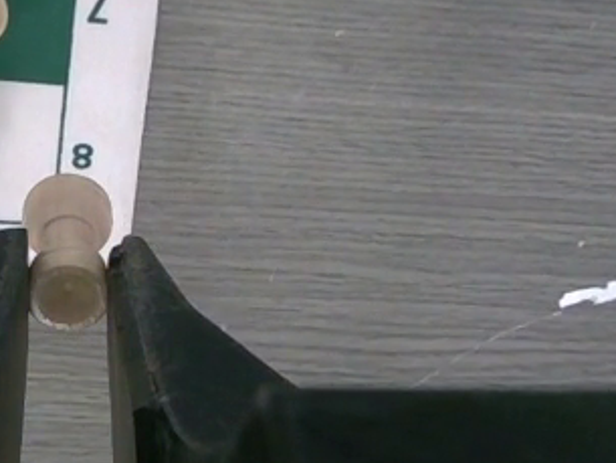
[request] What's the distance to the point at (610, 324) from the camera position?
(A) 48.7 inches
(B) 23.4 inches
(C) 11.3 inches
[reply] C
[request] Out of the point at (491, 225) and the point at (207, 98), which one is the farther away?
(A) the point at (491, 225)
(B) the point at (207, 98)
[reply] A
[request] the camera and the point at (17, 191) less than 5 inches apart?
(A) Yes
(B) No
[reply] B
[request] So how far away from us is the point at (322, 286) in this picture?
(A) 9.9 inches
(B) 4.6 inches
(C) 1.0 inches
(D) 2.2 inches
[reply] A
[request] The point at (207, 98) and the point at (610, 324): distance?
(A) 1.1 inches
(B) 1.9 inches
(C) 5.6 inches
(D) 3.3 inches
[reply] C
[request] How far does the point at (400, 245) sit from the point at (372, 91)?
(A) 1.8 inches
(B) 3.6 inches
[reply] A
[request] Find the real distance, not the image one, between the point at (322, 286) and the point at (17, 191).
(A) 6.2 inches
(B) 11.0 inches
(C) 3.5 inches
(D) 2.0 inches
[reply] C
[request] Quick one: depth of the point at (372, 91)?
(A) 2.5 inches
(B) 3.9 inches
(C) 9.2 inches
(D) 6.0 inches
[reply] C
